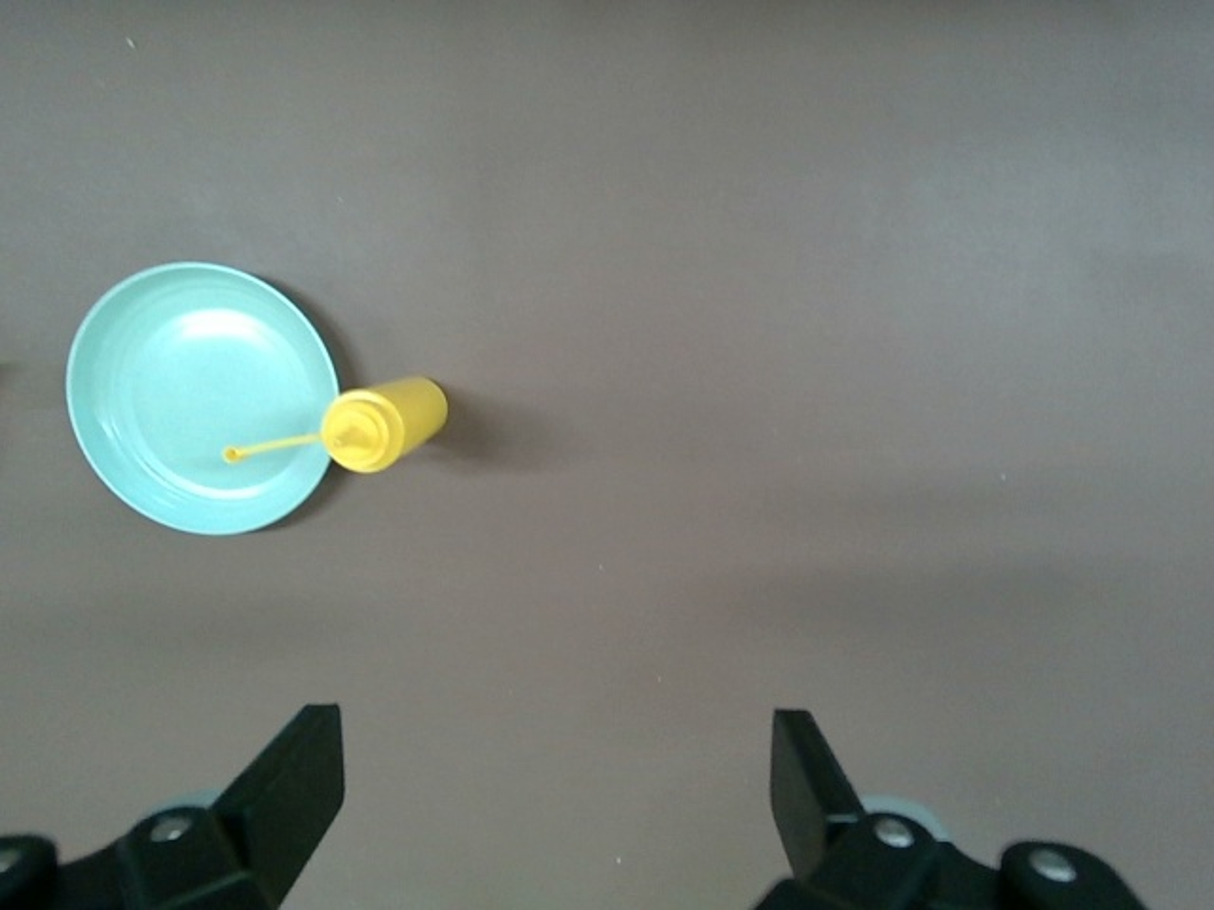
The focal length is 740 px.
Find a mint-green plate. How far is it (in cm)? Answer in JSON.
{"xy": [196, 361], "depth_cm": 54.5}
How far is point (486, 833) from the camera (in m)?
0.620
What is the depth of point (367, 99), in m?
0.520
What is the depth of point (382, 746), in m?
0.606
